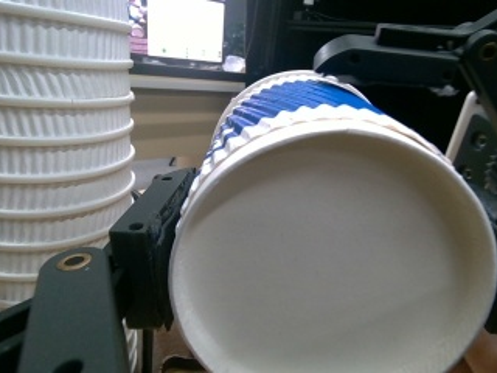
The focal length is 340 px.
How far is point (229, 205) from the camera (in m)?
0.073
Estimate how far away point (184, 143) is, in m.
1.810
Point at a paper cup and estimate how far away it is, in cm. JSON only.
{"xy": [333, 263], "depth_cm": 7.4}
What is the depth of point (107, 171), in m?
0.156
